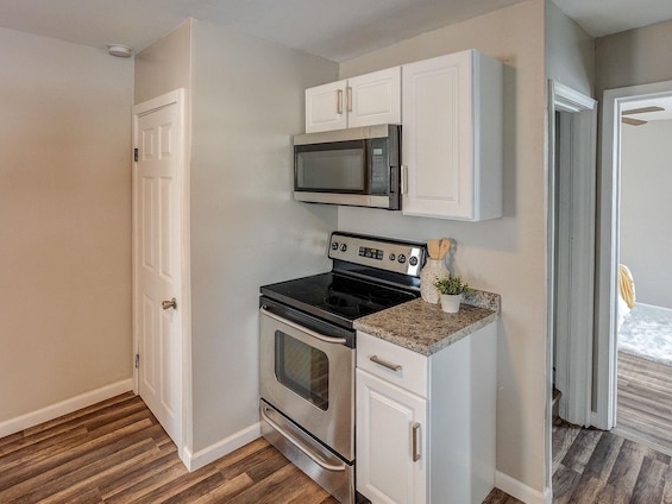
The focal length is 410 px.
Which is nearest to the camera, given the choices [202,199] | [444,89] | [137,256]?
[444,89]

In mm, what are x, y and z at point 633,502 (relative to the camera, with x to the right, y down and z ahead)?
(1423, 1198, 1956)

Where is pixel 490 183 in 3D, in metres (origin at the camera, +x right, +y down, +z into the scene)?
(0.70, -0.31, 1.86)

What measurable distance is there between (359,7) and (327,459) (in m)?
2.18

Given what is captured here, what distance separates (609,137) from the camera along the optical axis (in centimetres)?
236

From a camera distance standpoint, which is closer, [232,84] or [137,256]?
[232,84]

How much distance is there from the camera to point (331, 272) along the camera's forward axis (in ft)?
9.37

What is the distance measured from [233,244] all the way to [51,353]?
1435 mm

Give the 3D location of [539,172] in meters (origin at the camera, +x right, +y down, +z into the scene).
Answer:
(0.92, -0.36, 1.84)

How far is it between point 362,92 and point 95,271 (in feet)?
6.79

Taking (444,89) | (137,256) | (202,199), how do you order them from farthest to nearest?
(137,256) → (202,199) → (444,89)

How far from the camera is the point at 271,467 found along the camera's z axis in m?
2.25

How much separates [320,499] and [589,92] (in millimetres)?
2608

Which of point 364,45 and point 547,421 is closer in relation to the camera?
point 547,421

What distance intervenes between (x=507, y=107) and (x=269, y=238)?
1.45 m

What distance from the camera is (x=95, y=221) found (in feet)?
8.89

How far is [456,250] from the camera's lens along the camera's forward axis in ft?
7.18

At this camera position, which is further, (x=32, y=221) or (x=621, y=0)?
(x=32, y=221)

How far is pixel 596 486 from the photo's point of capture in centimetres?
207

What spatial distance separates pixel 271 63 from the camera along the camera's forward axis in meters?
2.39

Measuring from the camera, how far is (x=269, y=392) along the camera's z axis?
2419mm

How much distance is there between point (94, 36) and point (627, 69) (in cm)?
297

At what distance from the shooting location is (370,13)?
1.97m
